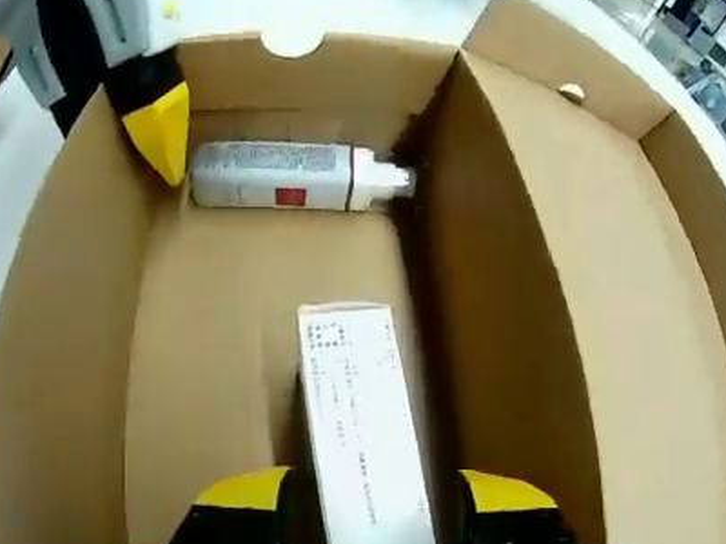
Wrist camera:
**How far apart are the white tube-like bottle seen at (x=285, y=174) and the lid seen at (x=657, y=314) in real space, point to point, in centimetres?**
Approx. 17.5 cm

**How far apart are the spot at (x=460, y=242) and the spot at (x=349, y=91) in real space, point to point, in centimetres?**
Approx. 9.0 cm

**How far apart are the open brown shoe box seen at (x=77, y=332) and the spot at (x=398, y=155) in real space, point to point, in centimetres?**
Approx. 18.1 cm

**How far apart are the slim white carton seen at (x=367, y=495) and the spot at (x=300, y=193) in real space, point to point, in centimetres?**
Approx. 14.7 cm

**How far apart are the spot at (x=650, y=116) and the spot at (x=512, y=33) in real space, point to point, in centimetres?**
Approx. 12.3 cm

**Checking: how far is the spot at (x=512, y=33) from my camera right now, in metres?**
Approx. 0.156 m

